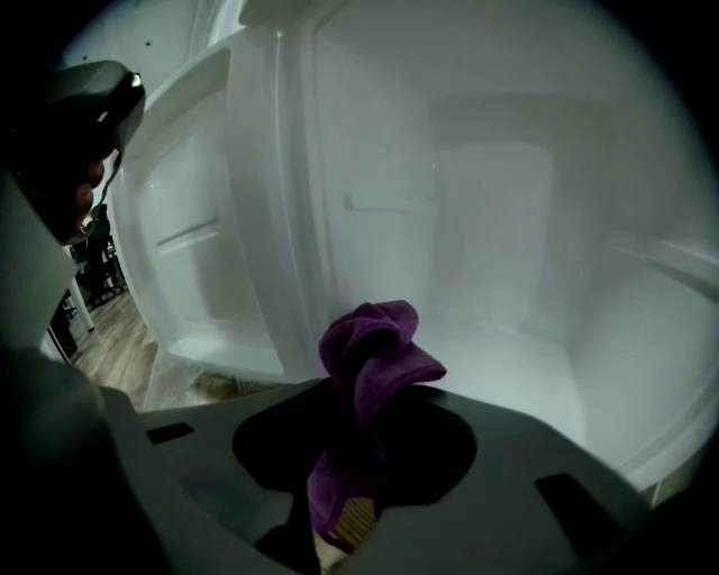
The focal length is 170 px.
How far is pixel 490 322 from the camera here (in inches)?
7.15

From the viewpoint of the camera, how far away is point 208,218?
0.122m

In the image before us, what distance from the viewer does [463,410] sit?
0.051m

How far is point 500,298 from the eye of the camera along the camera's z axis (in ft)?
0.550

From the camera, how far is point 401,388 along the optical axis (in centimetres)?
7.0

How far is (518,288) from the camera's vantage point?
153 millimetres

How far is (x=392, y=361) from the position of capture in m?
0.079

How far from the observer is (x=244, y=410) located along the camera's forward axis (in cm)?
4.7
